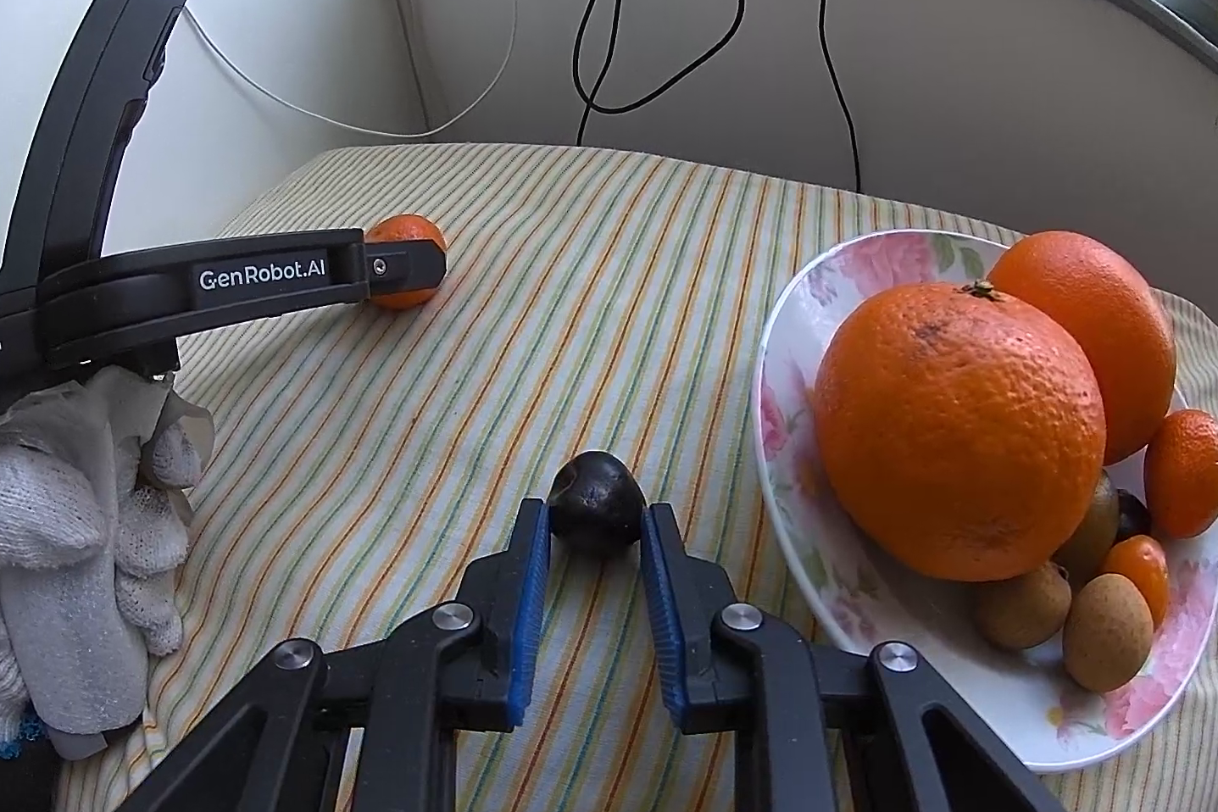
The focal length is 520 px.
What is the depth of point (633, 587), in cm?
12.3
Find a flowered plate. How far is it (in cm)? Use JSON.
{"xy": [865, 597], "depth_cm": 9.1}
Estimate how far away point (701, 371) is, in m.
0.165
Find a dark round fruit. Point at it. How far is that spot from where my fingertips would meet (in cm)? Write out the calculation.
Where the fingertips would meet: at (592, 530), depth: about 12.9 cm
Dark round fruit: at (597, 506), depth: about 11.7 cm
Forward = object depth - fingertip depth = 11.7 - 12.9 = -1.2 cm
Right of the fingertips: about 0.1 cm
Down from the fingertips: about -0.9 cm
Distance = sqrt(forward^2 + right^2 + down^2) = sqrt((-1.2)^2 + 0.1^2 + (-0.9)^2) = 1.5 cm
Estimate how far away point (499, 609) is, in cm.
8.1
